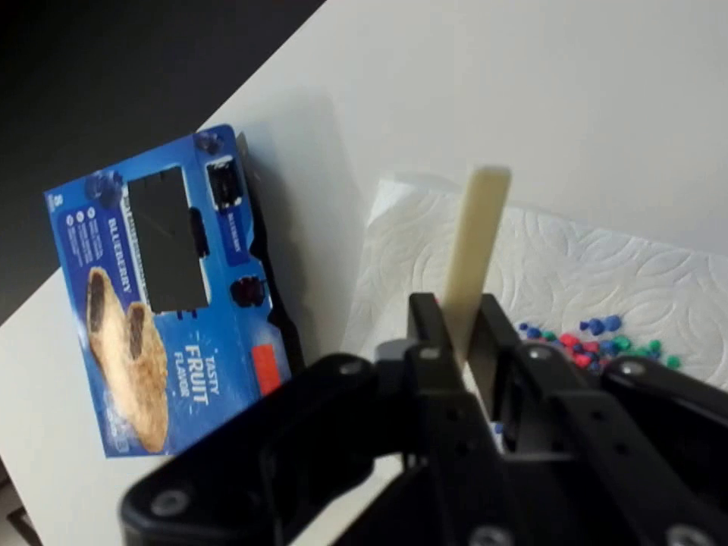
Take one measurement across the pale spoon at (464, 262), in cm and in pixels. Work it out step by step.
Actual size ≈ 1.1 cm
Endpoints: (449, 259), (488, 269)
Size in the image = √((488 - 449)² + (269 - 259)²) = 40 px
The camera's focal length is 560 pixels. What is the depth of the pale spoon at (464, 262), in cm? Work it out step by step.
Depth = focal length · actual size / size in the image = 560 · 1.1 / 40 = 15.4 cm
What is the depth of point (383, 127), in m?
0.32
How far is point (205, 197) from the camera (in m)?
0.33
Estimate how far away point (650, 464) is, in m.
0.09
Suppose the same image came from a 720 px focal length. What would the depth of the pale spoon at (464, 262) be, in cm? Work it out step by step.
Depth = focal length · actual size / size in the image = 720 · 1.1 / 40 = 19.8 cm
